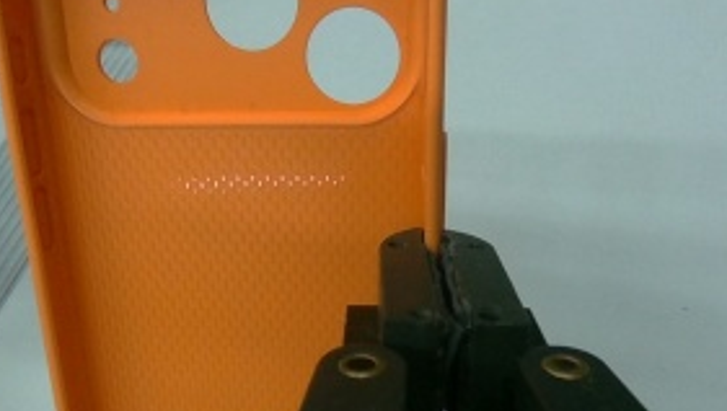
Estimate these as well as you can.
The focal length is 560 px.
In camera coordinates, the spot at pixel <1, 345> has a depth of 299 mm.
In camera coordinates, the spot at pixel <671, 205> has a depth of 217 mm.
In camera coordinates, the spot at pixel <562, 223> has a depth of 229 mm.
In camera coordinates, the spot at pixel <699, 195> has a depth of 216 mm.
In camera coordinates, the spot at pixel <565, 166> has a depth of 243 mm.
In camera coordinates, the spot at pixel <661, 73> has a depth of 251 mm.
